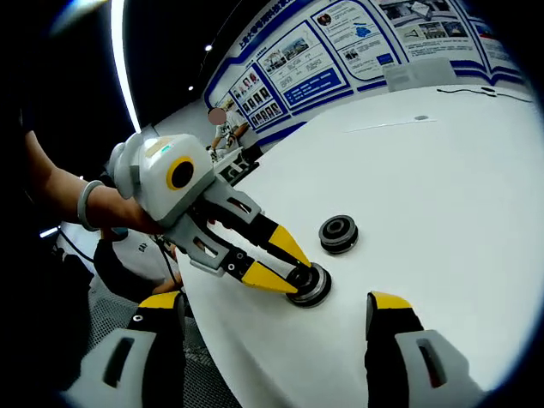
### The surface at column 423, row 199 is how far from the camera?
About 154 mm

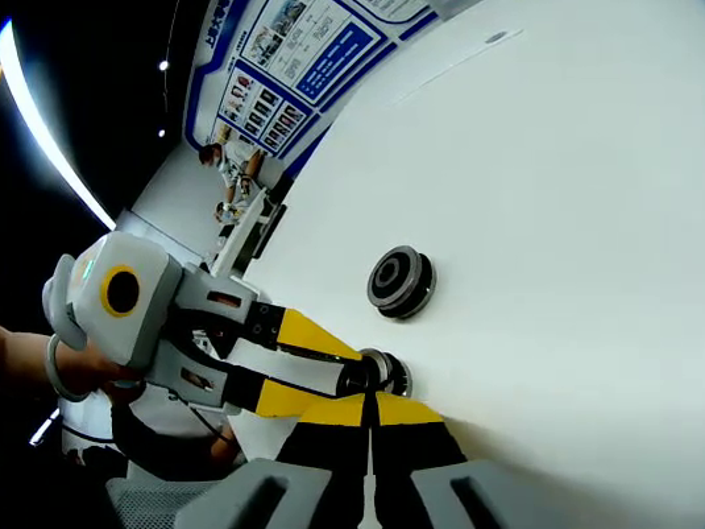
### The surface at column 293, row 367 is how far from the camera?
About 241 mm

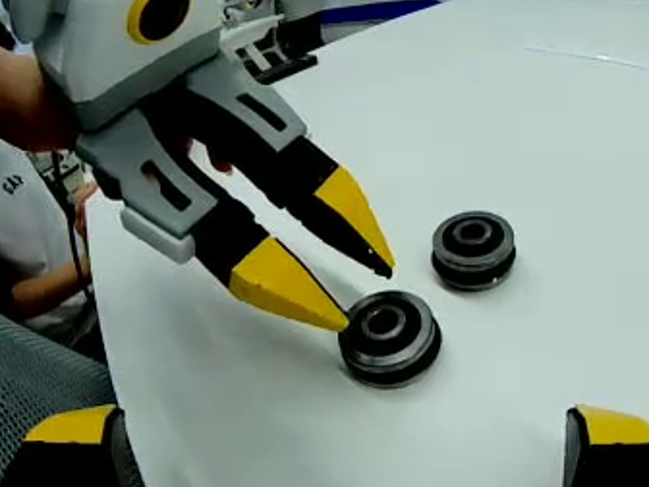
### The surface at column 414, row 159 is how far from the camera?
About 304 mm

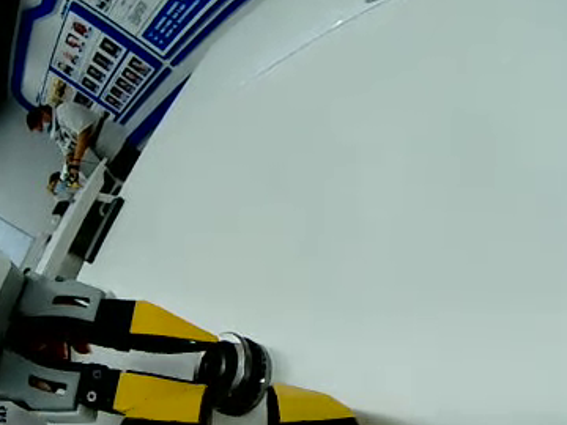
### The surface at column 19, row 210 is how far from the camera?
About 3374 mm

